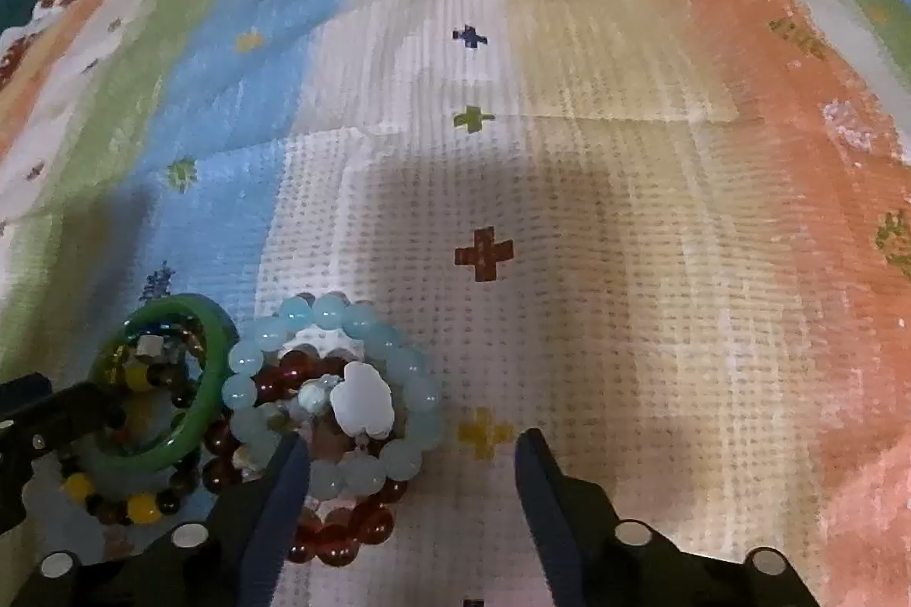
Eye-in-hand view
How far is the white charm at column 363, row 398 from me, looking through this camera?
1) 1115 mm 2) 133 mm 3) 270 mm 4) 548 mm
2
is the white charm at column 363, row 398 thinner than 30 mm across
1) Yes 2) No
1
